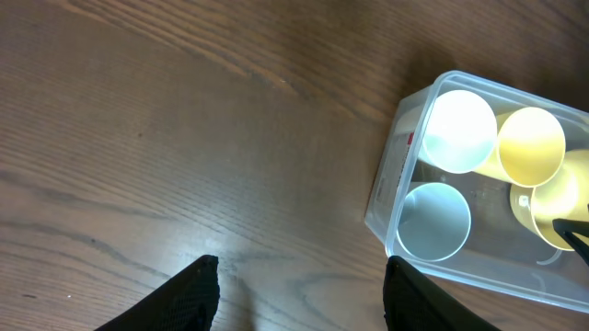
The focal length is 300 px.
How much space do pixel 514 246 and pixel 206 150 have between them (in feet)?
1.36

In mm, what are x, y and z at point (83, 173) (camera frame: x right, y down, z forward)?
(-235, 8, 327)

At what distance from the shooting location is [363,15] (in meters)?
0.35

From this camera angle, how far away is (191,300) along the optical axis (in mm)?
74

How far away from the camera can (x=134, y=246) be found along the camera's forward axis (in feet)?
1.12

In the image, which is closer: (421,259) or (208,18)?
(421,259)

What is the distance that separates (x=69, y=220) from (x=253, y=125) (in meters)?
0.23

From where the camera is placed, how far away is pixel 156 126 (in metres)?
0.33

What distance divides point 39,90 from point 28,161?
0.253 ft

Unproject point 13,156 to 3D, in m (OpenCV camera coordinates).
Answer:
(-0.304, -0.010, 0.317)

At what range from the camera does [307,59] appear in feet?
1.13

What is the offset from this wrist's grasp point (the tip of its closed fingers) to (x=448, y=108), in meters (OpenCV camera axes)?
(0.142, -0.087, 0.181)

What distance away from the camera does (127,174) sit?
0.33 m

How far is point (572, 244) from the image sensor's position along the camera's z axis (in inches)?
11.54

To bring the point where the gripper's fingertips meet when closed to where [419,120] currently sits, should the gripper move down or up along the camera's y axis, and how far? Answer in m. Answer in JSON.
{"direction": "up", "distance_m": 0.075}

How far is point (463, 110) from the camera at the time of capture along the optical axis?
27.8 centimetres

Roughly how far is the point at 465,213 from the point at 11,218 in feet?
1.56

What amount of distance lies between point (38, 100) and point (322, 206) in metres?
0.33

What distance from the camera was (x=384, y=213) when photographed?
11.36 inches

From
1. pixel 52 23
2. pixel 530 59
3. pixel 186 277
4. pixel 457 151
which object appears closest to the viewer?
pixel 186 277

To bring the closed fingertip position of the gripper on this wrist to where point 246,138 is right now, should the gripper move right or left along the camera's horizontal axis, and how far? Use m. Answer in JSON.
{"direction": "left", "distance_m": 0.057}

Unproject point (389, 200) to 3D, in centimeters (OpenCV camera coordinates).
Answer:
(8.9, 3.3, 28.6)

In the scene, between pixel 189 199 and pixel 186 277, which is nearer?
pixel 186 277

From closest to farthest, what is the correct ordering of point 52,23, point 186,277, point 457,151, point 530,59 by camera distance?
point 186,277 → point 457,151 → point 52,23 → point 530,59

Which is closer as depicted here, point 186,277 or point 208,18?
point 186,277

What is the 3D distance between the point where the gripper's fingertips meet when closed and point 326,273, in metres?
0.29

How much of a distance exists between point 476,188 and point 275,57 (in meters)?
0.30
